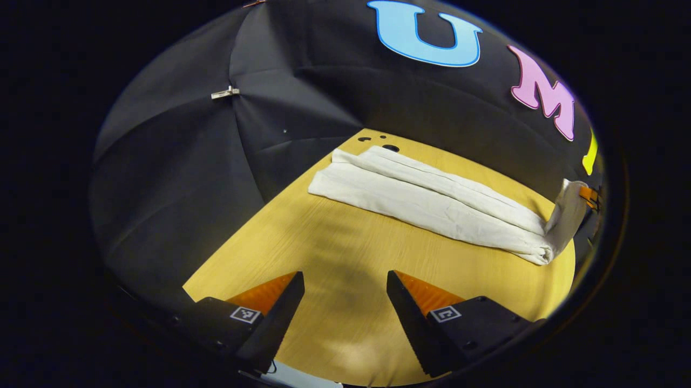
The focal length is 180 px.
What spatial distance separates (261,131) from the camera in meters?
0.552

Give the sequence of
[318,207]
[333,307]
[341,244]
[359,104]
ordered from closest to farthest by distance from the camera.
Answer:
[333,307] < [341,244] < [318,207] < [359,104]

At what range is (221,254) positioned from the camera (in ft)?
0.711

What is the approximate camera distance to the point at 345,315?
0.561ft

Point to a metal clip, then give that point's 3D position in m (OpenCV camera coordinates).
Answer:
[225,94], at (-0.402, -0.390, 0.371)

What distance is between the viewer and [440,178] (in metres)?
0.384

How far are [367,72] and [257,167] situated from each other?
564mm

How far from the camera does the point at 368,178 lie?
379 mm

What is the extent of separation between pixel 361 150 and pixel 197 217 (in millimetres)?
653

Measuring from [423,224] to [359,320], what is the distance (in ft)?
0.698

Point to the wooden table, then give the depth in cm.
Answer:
(334,258), 23.8 cm

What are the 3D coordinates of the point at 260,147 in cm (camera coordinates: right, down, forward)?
(-32.7, -21.2, 58.5)

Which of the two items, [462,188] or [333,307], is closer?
[333,307]

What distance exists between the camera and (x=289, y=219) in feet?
0.947

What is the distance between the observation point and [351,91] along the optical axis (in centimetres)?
48.2

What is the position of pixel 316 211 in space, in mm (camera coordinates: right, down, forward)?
(-52, 31, 307)

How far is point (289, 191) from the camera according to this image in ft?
1.120

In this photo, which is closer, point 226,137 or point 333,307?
point 333,307

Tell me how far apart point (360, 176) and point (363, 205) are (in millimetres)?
95
